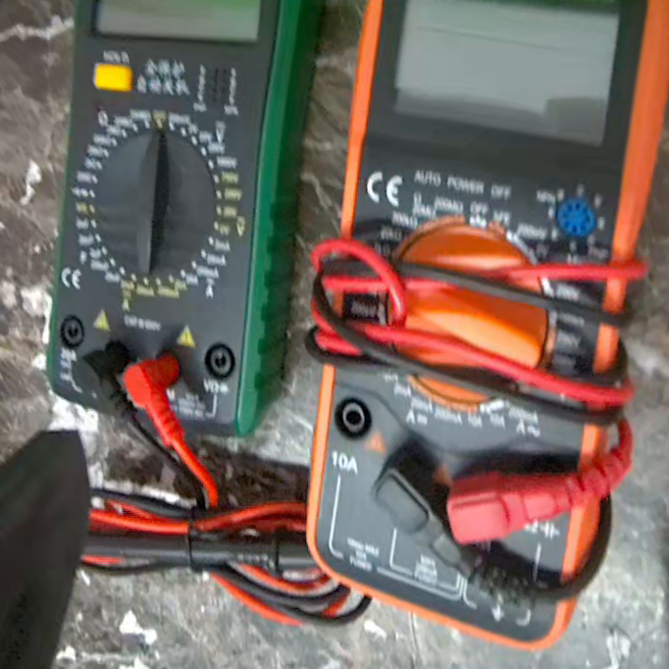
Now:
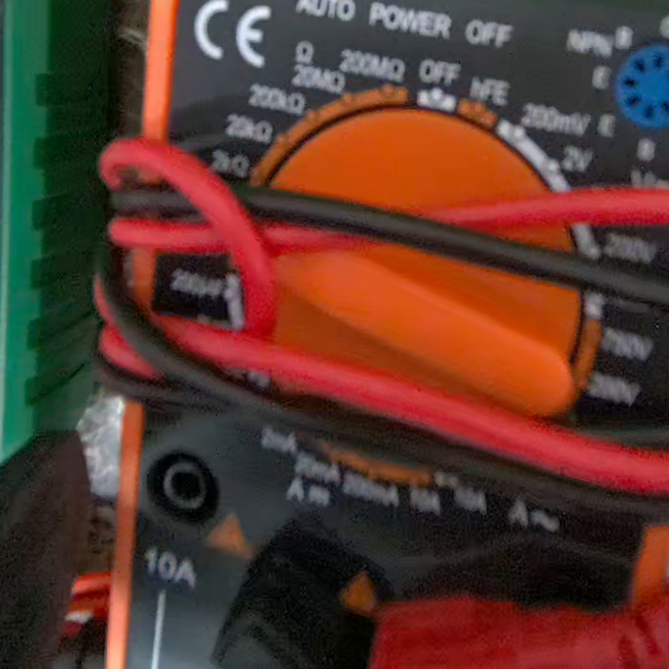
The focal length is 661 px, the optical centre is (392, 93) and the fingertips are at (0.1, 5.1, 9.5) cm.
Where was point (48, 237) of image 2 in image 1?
[271, 292]
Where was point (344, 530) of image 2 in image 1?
[434, 440]
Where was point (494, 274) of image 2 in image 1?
[507, 302]
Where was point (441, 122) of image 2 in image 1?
[480, 232]
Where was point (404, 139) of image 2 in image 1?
[463, 240]
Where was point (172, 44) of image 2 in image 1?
[356, 194]
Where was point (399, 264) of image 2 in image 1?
[463, 298]
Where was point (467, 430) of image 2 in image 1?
[500, 373]
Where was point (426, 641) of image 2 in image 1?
[475, 492]
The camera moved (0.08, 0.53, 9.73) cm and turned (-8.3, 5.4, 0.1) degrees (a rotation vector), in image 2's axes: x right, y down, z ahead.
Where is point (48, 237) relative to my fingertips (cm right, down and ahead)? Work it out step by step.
Same point in image 1: (271, 292)
Lens distortion: small
With the camera's turn undone = (271, 292) rotated by (8.3, -5.4, -0.1) degrees = (211, 195)
Disparity in x = 211 - 48 = 163 px
Pixels from centre = 211 - 392 = -181 px
Depth = (focal length * move right - pixels from centre * move ahead) / disparity = (661 * 0.08 - (-181) * 9.73) / 163 = (52.88 - (-1761.13)) / 163 = 1814.01 / 163 = 11.1 cm
Right of the camera = (x - centre x) * depth / focal length = (48 - 392) * 11.1 / 661 = -5.8 cm
Down from the camera = (y - centre y) * depth / focal length = (237 - 93) * 11.1 / 661 = 2.4 cm
Offset = (right, down, depth) - fingertips = (-5.8, 2.4, 11.1) - (0.1, 5.1, 9.5) = (-5.9, -2.7, 1.6) cm
Would closing now pinch that exact spot? no
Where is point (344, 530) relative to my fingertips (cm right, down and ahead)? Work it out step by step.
Same point in image 1: (434, 440)
Lens distortion: small
With the camera's turn undone = (434, 440) rotated by (8.3, -5.4, -0.1) degrees = (371, 325)
Disparity in y = 325 - 530 = -205 px
Pixels from centre = 325 - 93 = 232 px
Depth = (focal length * move down - pixels from centre * move ahead) / disparity = (661 * 0.53 - 232 * 9.73) / (-205) = (350.33 - 2257.36) / (-205) = -1907.03 / (-205) = 9.3 cm
Right of the camera: about -0.7 cm
Down from the camera: about 5.8 cm
Offset = (right, down, depth) - fingertips = (-0.7, 5.8, 9.3) - (0.1, 5.1, 9.5) = (-0.8, 0.7, -0.2) cm
Would closing now pinch that exact spot? yes
